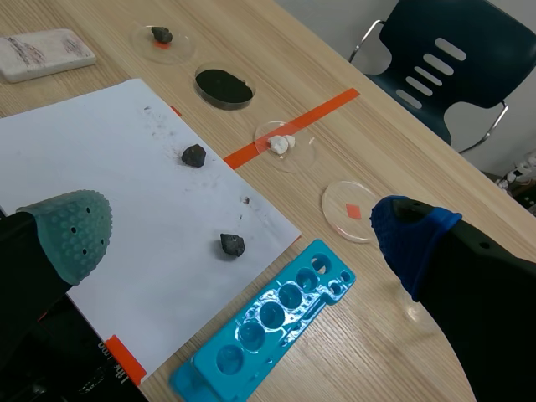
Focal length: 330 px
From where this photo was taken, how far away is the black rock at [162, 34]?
around 478 mm
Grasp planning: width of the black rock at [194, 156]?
around 26 mm
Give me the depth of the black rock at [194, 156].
around 378 mm
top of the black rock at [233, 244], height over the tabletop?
around 18 mm
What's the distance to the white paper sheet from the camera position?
around 339 mm
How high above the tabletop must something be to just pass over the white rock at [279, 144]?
around 15 mm
